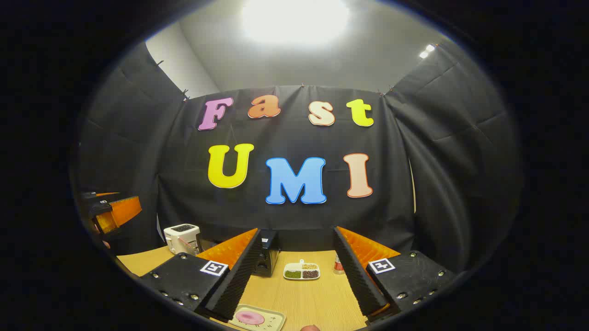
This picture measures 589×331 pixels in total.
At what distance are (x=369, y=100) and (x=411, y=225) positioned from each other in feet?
3.68

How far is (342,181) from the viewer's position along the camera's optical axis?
813 mm

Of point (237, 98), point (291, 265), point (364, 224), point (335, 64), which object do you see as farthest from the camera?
point (335, 64)

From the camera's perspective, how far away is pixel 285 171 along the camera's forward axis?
2.681 feet

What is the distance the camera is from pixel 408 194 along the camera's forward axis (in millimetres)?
761

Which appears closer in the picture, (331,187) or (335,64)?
(331,187)

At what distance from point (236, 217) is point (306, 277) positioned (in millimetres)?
538

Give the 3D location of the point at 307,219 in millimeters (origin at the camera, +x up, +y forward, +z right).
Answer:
(-315, 769, 64)

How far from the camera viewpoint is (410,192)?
29.90 inches

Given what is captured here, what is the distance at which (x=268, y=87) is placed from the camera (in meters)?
0.97

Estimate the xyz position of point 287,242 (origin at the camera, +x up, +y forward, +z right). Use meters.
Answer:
(-0.469, 0.742, -0.046)

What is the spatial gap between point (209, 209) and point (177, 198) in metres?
0.28

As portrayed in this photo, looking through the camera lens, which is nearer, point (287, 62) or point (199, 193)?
point (199, 193)

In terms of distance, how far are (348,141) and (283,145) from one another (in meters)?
0.41

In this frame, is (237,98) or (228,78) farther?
(228,78)

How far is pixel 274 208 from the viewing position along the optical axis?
78.1 cm

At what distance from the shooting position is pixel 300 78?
6.911ft

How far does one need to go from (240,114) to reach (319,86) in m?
0.66

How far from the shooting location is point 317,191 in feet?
2.61

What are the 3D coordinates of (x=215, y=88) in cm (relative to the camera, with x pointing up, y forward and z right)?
(171.1, 202.6, -148.1)

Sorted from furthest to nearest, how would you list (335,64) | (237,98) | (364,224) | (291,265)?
(335,64), (237,98), (364,224), (291,265)

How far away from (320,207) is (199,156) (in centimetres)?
84.0

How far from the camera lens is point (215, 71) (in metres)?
1.70
